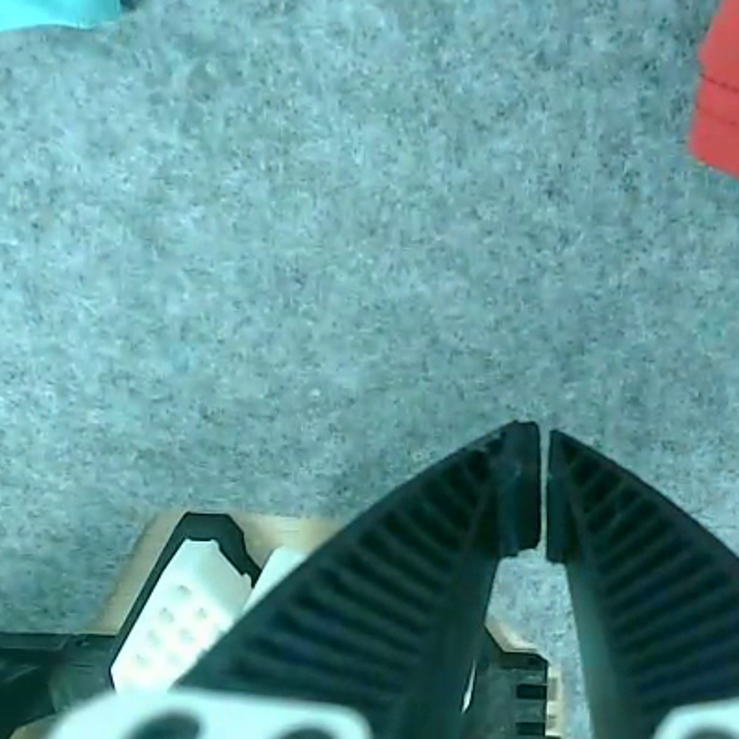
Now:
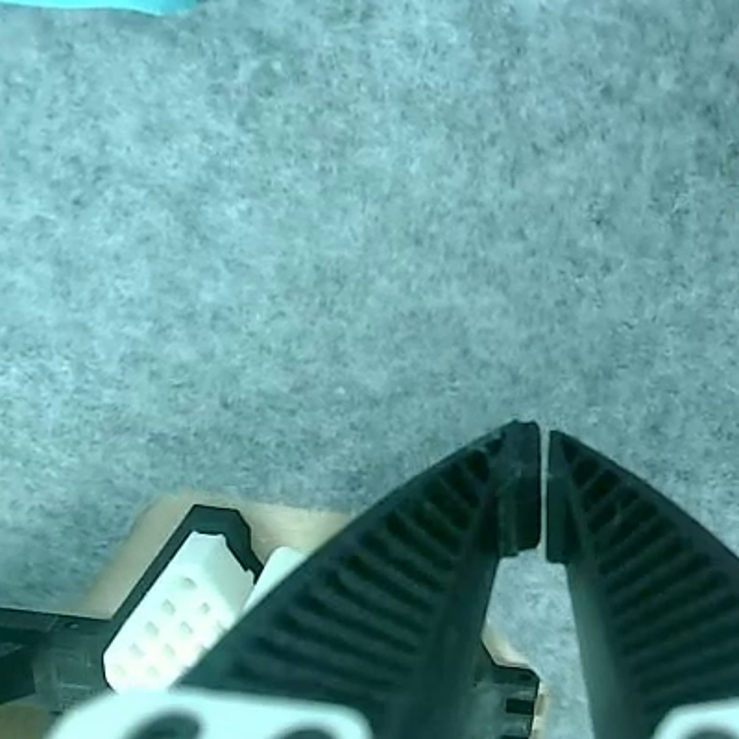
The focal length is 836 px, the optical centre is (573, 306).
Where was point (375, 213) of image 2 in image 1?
[327, 207]
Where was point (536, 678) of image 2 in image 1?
[545, 663]
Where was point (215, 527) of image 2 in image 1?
[206, 533]
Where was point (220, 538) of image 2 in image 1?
[213, 543]
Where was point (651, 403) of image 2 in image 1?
[627, 374]
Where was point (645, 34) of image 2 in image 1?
out of view
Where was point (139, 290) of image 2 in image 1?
[107, 309]
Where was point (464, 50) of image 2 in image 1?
[393, 33]
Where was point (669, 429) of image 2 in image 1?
[649, 399]
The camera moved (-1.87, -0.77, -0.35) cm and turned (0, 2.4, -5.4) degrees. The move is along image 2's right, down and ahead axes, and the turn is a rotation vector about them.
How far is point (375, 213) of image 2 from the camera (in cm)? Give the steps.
Match in image 1: (327, 207)
Lens distortion: small
Without the rotation = (327, 207) rotated by (0, -2.4, 5.4) degrees = (299, 181)
Disparity in x = 299 - 375 = -76 px
Pixels from centre = 299 - 573 = -274 px
Depth = (focal length · move right - pixels from centre · move ahead) / disparity = (836 · (-1.87) - (-274) · (-0.35)) / (-76) = (-1563.32 - 95.9) / (-76) = -1659.22 / (-76) = 21.8 cm
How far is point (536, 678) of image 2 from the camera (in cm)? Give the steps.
Match in image 1: (545, 663)
Lens distortion: small
Without the rotation = (545, 663) rotated by (0, -2.4, 5.4) degrees = (476, 658)
Disparity in x = 476 - 536 = -60 px
Pixels from centre = 476 - 573 = -97 px
Depth = (focal length · move right - pixels from centre · move ahead) / disparity = (836 · (-1.87) - (-97) · (-0.35)) / (-60) = (-1563.32 - 33.95) / (-60) = -1597.27 / (-60) = 26.6 cm
